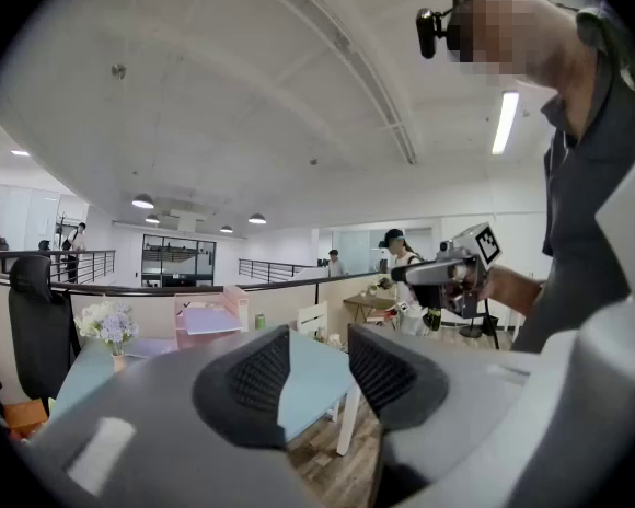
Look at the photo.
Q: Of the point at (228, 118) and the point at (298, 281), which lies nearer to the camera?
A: The point at (298, 281).
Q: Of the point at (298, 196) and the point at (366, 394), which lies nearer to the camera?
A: The point at (366, 394).
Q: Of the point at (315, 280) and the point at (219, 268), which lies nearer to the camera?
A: The point at (315, 280).
